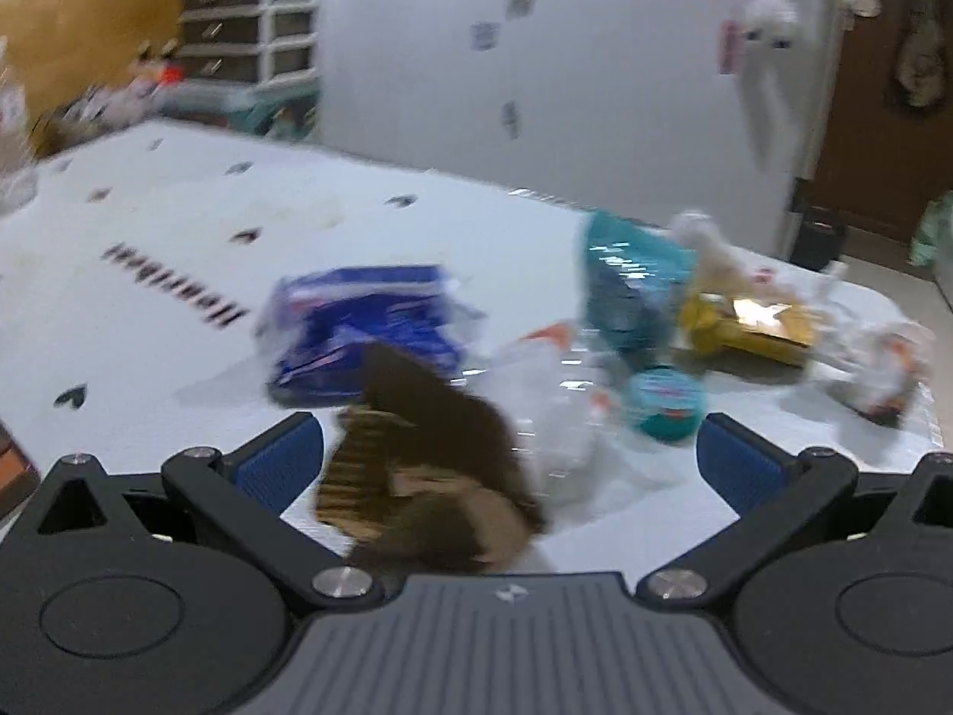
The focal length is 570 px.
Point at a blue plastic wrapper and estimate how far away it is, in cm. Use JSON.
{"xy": [366, 324], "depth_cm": 34.2}
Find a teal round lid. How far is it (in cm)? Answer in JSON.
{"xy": [667, 403], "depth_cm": 31.4}
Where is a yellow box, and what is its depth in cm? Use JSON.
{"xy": [746, 327], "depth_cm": 36.1}
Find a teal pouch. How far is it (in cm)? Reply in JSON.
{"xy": [626, 279], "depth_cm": 33.8}
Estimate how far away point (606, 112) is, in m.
1.07
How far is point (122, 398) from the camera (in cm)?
29.3
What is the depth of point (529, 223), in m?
0.57
